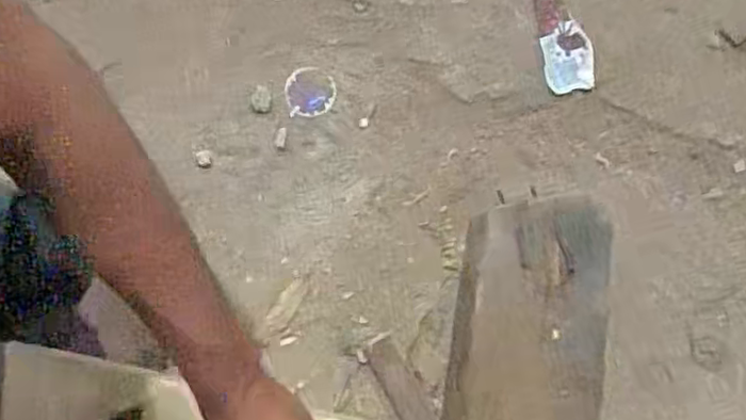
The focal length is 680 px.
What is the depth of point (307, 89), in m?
0.729
